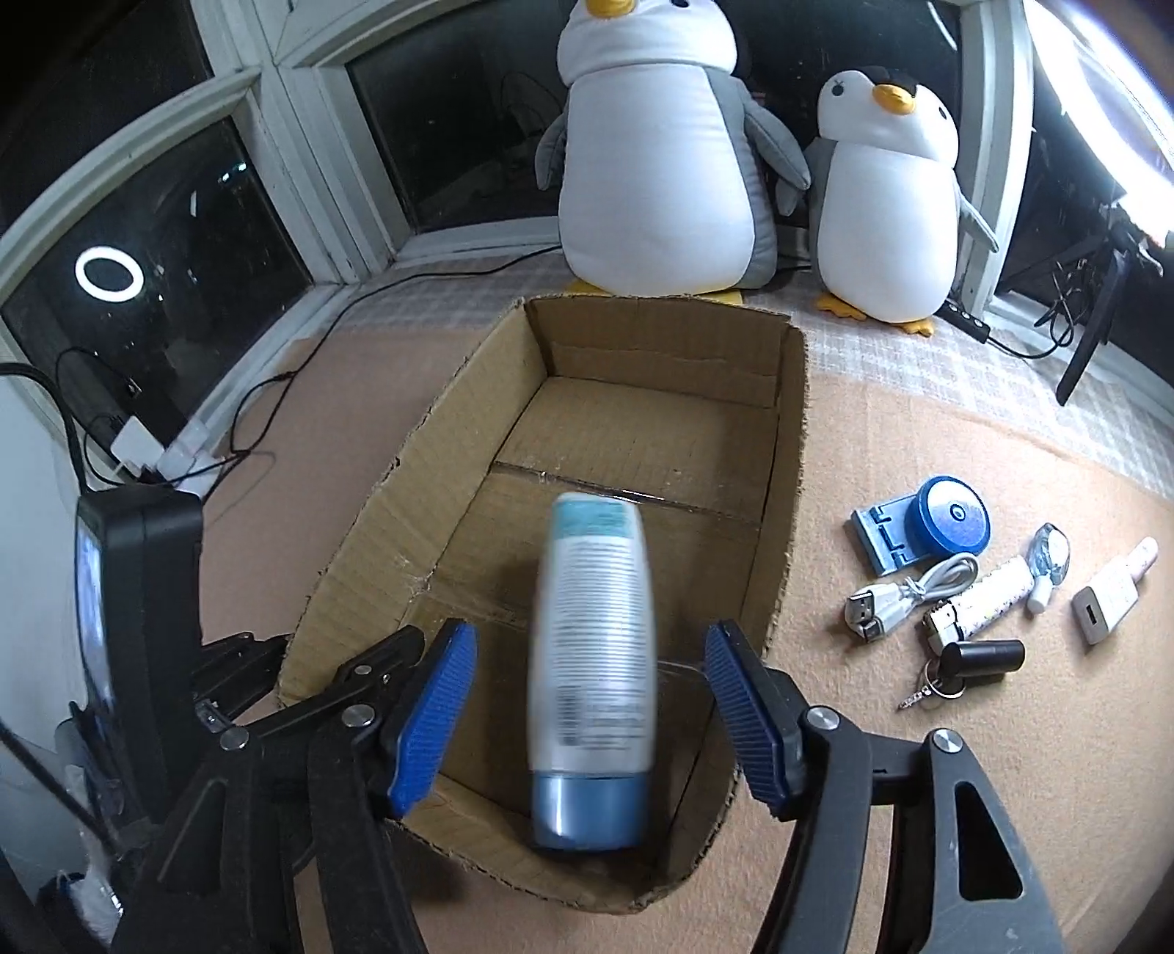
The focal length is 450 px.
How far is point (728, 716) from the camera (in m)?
0.094
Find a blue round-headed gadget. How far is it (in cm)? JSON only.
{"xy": [947, 514], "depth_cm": 17.7}
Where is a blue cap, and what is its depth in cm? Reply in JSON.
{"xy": [580, 813], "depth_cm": 12.9}
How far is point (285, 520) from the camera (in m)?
0.282
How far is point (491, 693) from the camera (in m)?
0.188
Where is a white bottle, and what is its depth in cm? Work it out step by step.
Location: (593, 643)
Edge pixels: (529, 670), (655, 674)
Span in the image = √((655 - 529)² + (674 - 670)²) = 126 px
True span ≈ 4.6 cm
Depth = focal length × true span / span in the image = 450 × 4.6 / 126 = 16.4 cm
